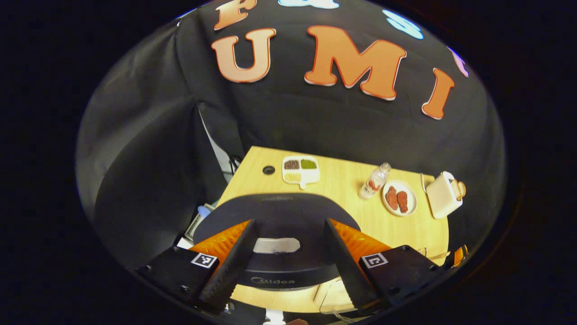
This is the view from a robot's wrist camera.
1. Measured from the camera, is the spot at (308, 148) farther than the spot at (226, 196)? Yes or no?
Yes.
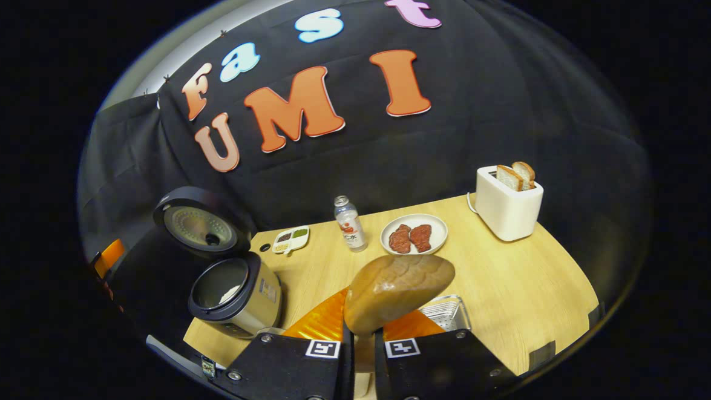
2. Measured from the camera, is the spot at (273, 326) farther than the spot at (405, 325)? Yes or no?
Yes.
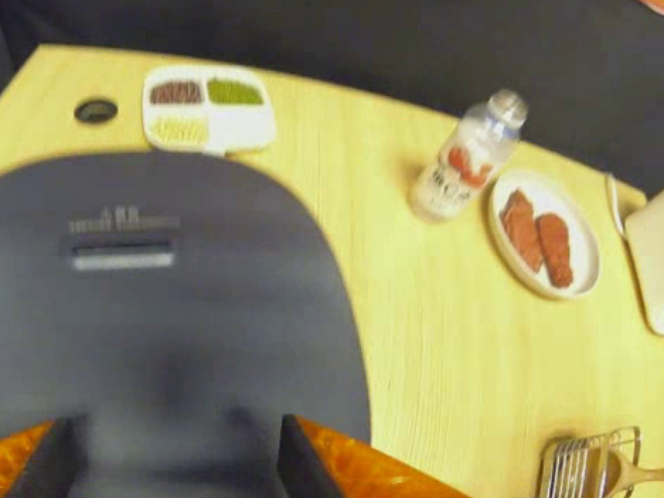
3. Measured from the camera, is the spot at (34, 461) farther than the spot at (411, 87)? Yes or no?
No.
